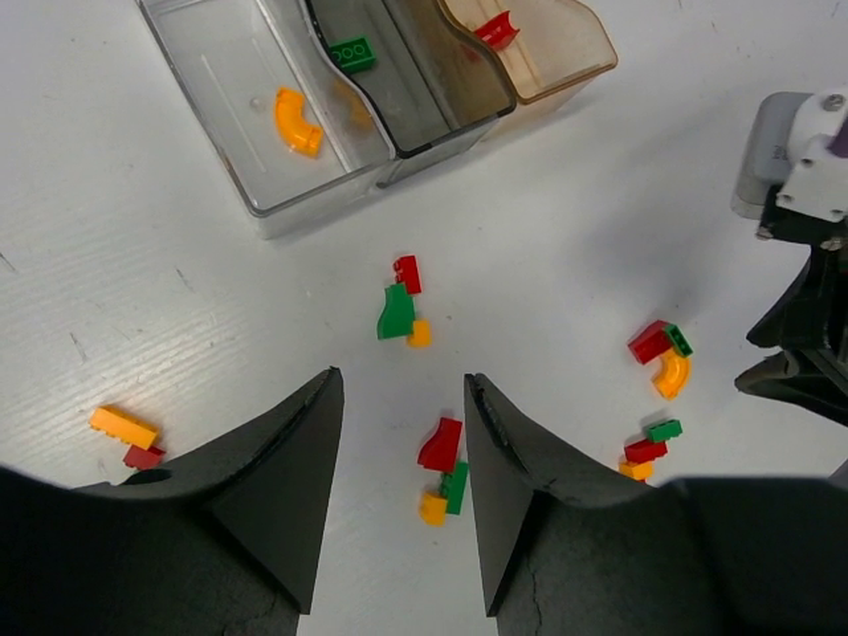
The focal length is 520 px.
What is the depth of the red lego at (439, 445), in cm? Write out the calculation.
Physical size ~ 3.2 cm
Edge pixels: (434, 469), (447, 417)
Apparent size = sqrt((447 - 434)**2 + (469 - 417)**2) = 54 px
Distance = focal length * physical size / apparent size = 520 * 3.2 / 54 = 30.8 cm
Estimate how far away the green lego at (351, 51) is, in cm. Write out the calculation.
Physical size ~ 2.1 cm
Edge pixels: (348, 39), (358, 72)
Apparent size = sqrt((358 - 348)**2 + (72 - 39)**2) = 34 px
Distance = focal length * physical size / apparent size = 520 * 2.1 / 34 = 32.1 cm
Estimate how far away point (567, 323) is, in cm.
36.4
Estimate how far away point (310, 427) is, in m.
0.11
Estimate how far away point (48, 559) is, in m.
0.04
